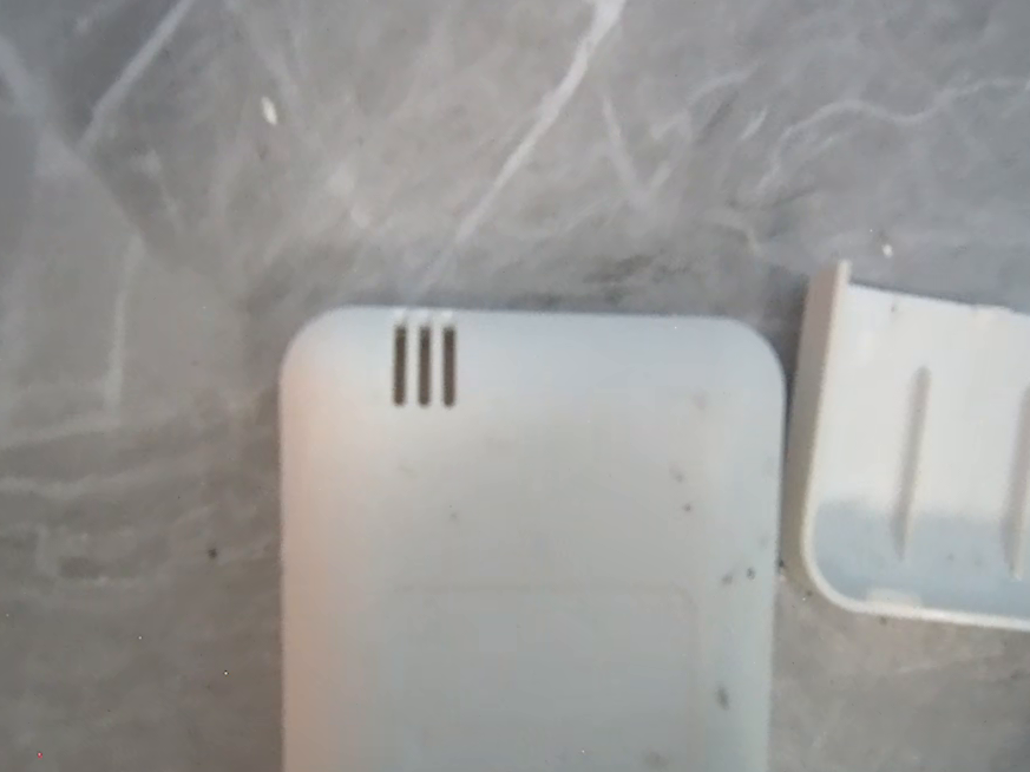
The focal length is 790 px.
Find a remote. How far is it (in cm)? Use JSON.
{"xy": [526, 701], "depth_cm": 8.0}
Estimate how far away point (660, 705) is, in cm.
8.2
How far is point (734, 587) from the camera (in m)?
0.082
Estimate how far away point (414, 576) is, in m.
0.078
